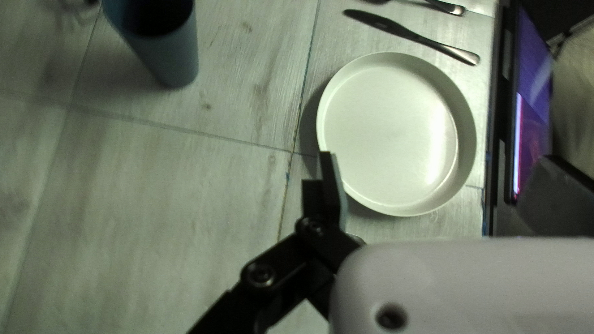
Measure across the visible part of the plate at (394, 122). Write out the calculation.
True size ~ 25.0 cm
Opposite edges: (354, 60), (441, 205)
Apparent size = sqrt((441 - 354)**2 + (205 - 60)**2) = 169 px
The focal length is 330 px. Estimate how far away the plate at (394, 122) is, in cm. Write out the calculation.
Depth = focal length * true size / apparent size = 330 * 25.0 / 169 = 48.8 cm
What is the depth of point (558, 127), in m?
0.806
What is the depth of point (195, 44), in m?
0.403
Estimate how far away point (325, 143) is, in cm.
48.6
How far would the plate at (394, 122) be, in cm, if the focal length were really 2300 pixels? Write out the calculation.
Depth = focal length * true size / apparent size = 2300 * 25.0 / 169 = 340.2 cm
